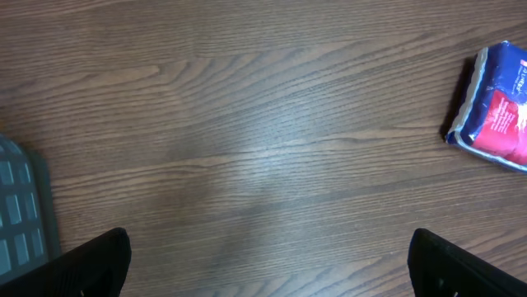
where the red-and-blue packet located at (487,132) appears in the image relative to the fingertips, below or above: Above.
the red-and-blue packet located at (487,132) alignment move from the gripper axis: Right by 257 millimetres, down by 44 millimetres.
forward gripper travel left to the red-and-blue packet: 213 millimetres.
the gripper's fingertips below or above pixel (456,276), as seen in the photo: Above.
